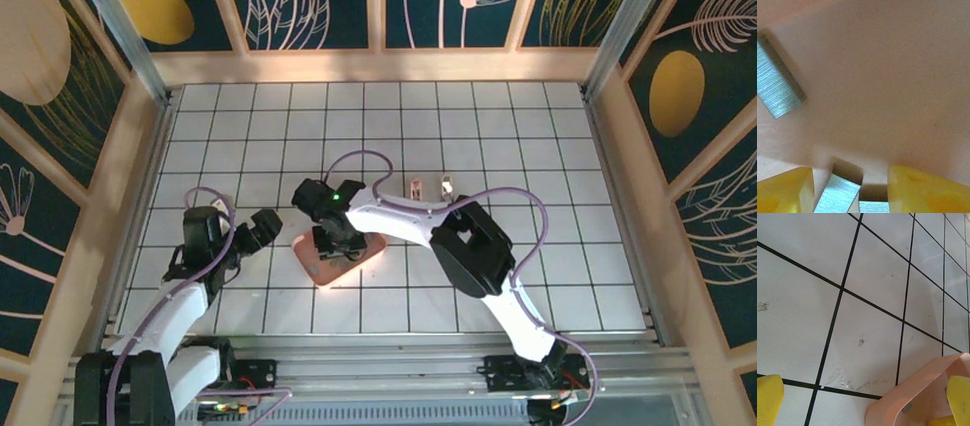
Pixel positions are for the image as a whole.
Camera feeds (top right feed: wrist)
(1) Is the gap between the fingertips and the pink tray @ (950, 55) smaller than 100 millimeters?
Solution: yes
